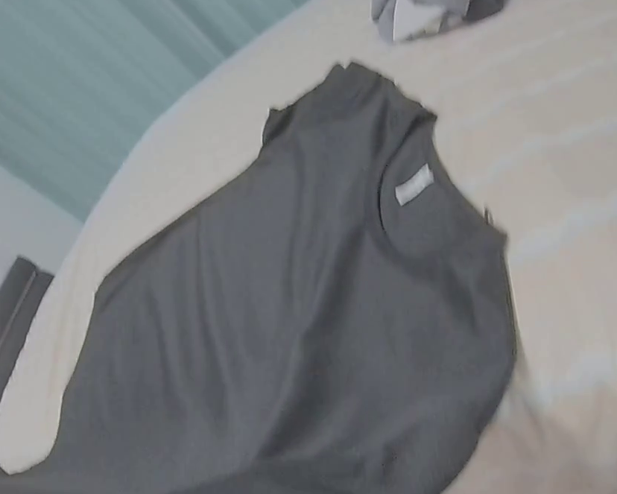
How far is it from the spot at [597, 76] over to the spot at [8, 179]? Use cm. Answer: About 302.6 centimetres apart.
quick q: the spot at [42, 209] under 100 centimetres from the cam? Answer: No
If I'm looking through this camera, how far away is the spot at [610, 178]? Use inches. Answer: Approximately 7.6 inches.
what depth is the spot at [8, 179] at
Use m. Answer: Estimated at 2.285 metres.
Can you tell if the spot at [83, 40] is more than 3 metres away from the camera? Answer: No
